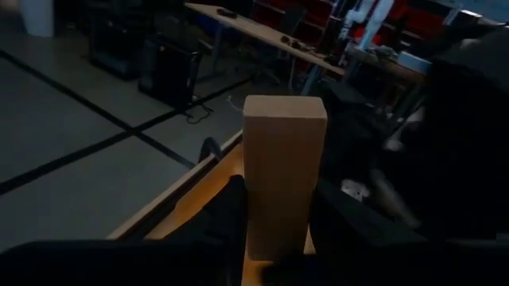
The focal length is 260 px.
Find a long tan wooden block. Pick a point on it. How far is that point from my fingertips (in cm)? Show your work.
Where the fingertips would meet: at (280, 190), depth ~ 11.0 cm
Long tan wooden block: at (284, 168), depth ~ 8.5 cm
Ahead = object depth - fingertip depth = 8.5 - 11.0 = -2.5 cm
Right of the fingertips ~ -0.1 cm
Down from the fingertips ~ -1.2 cm
Distance = sqrt(ahead**2 + right**2 + down**2) = sqrt((-2.5)**2 + (-0.1)**2 + (-1.2)**2) = 2.8 cm
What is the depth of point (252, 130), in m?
0.079
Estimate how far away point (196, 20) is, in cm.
355.4
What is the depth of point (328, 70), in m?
2.640
